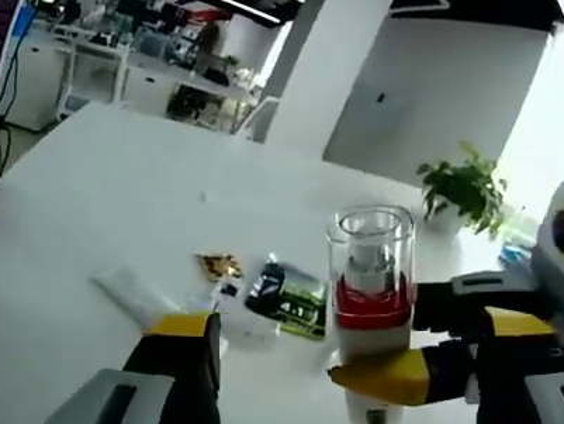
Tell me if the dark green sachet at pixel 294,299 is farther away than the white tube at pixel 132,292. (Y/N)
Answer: Y
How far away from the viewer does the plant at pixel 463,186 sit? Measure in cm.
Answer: About 92.4 centimeters from the camera.
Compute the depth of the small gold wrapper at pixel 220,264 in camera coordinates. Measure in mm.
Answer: Close to 470 millimeters.
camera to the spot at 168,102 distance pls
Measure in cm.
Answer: It's roughly 221.7 centimeters from the lens.
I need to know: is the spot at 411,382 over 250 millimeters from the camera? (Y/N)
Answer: N
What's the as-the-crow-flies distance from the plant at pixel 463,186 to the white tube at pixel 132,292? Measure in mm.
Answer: approx 1042 millimeters
